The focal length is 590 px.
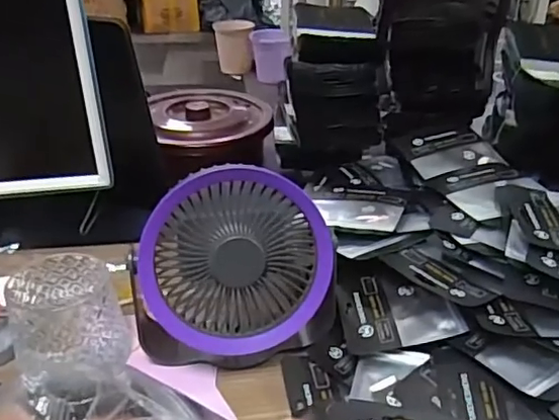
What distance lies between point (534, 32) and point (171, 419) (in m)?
0.645

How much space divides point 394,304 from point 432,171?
0.619 feet

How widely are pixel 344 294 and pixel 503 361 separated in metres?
0.150

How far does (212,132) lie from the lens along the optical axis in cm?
85.0

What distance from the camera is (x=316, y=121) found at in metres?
0.712

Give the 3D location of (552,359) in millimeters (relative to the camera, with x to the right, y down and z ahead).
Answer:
(206, 113, 431)

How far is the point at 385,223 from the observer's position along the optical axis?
0.557 meters

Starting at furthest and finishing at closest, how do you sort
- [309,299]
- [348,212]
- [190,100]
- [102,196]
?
1. [190,100]
2. [102,196]
3. [348,212]
4. [309,299]

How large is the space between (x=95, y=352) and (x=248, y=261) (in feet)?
0.480

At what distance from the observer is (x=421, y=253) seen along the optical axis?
52.6 centimetres

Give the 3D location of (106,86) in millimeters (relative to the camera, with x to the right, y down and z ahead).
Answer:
(-173, -123, 598)

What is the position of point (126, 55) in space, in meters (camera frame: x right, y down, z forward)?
(-0.150, -0.152, 0.586)

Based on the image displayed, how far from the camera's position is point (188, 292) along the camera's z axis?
514 millimetres

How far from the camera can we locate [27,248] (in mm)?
672

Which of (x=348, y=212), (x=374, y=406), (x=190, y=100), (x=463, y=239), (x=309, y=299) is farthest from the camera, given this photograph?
(x=190, y=100)

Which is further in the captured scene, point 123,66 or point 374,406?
point 123,66

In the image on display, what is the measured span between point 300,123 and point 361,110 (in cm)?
7.5

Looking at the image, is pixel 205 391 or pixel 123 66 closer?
pixel 205 391

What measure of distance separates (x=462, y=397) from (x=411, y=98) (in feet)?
1.319

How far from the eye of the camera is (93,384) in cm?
35.2

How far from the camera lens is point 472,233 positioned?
1.721ft

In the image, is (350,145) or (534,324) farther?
(350,145)

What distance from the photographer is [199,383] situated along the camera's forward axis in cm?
48.2
